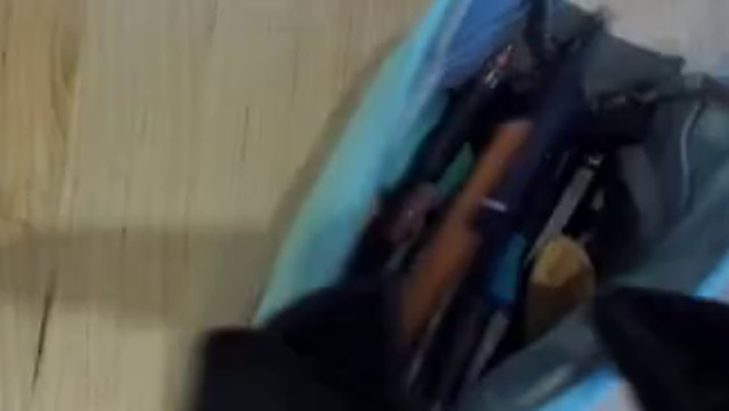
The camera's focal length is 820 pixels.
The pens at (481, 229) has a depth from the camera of 10.0 inches.
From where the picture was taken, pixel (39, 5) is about 11.7 inches away.
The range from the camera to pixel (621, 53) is 10.9 inches.
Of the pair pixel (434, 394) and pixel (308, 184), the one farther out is pixel (308, 184).
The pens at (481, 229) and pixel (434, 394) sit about 2.1 inches from each other.
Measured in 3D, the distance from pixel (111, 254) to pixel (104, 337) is 1.1 inches.
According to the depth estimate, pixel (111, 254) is 11.0 inches from the camera.
